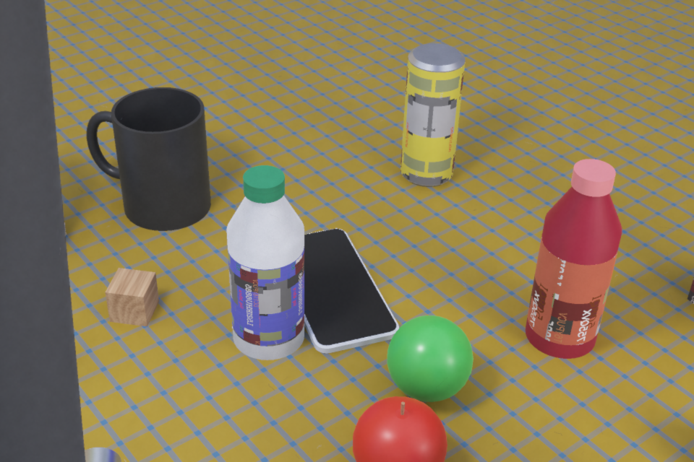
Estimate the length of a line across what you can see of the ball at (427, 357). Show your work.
Physical span: about 6.2 cm
Edge pixels: (391, 339), (467, 377)
Span in pixels = sqrt((467 - 391)^2 + (377 - 339)^2) = 85 px
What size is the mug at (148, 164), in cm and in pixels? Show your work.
Physical span: about 12.9 cm
Edge pixels: (143, 89), (153, 229)
Span in pixels = sqrt((153 - 143)^2 + (229 - 89)^2) = 140 px
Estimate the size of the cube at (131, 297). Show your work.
Physical span: about 4.4 cm
Edge pixels: (128, 323), (135, 270)
Span in pixels = sqrt((135 - 128)^2 + (323 - 270)^2) = 53 px
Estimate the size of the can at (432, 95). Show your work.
Physical span: about 14.0 cm
Edge pixels: (426, 186), (437, 43)
Span in pixels = sqrt((437 - 426)^2 + (186 - 43)^2) = 143 px
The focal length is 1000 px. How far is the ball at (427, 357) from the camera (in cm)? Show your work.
Depth = focal length * physical span / span in pixels = 1000 * 6.2 / 85 = 72.9 cm
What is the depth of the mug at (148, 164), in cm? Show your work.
Depth = focal length * physical span / span in pixels = 1000 * 12.9 / 140 = 92.1 cm
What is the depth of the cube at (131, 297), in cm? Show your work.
Depth = focal length * physical span / span in pixels = 1000 * 4.4 / 53 = 83.0 cm
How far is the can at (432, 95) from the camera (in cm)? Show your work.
Depth = focal length * physical span / span in pixels = 1000 * 14.0 / 143 = 97.9 cm
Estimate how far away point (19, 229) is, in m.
0.31
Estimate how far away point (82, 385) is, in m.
0.76
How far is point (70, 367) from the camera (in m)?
0.36
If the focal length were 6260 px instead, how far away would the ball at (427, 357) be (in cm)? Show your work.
Depth = focal length * physical span / span in pixels = 6260 * 6.2 / 85 = 456.6 cm
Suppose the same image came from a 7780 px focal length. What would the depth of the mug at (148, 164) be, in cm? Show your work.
Depth = focal length * physical span / span in pixels = 7780 * 12.9 / 140 = 716.9 cm
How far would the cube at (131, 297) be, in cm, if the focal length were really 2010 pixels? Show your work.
Depth = focal length * physical span / span in pixels = 2010 * 4.4 / 53 = 166.9 cm
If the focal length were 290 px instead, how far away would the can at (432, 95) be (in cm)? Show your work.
Depth = focal length * physical span / span in pixels = 290 * 14.0 / 143 = 28.4 cm
